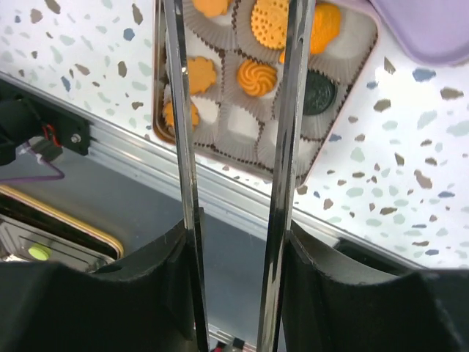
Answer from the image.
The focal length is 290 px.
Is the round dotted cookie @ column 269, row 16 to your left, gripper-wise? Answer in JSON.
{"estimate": false}

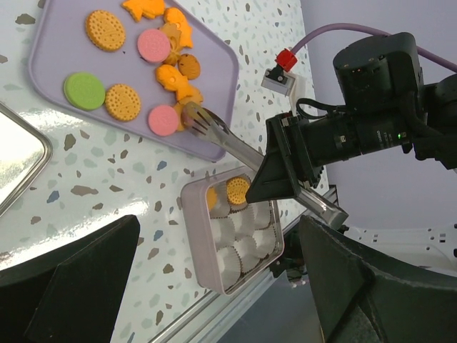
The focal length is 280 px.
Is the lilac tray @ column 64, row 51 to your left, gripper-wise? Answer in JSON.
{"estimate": true}

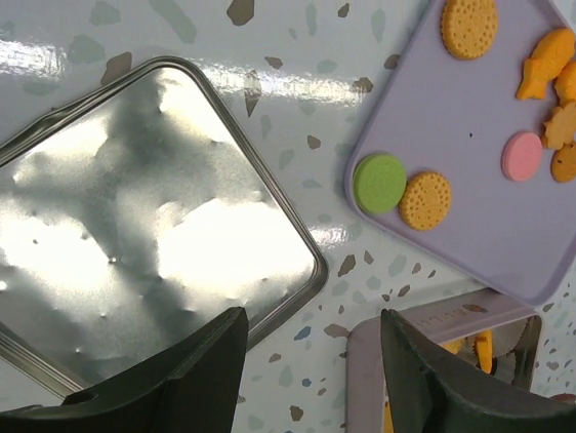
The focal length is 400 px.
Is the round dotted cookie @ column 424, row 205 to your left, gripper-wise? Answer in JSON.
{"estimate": false}

